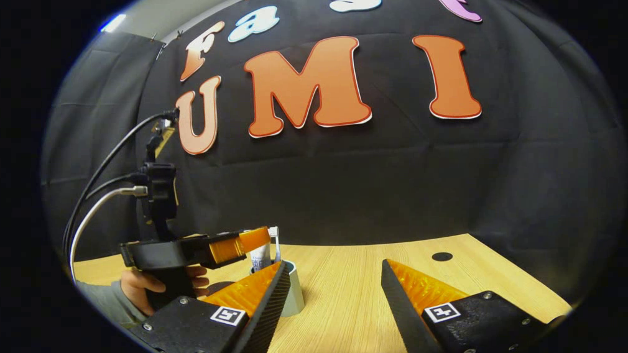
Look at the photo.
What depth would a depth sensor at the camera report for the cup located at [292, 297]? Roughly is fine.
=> 25 cm
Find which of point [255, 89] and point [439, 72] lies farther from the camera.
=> point [255, 89]
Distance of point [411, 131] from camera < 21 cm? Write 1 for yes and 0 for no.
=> 0
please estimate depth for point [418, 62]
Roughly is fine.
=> 41 cm
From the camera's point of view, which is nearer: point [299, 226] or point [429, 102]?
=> point [429, 102]
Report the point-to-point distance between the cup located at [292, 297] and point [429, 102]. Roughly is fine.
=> 57 cm
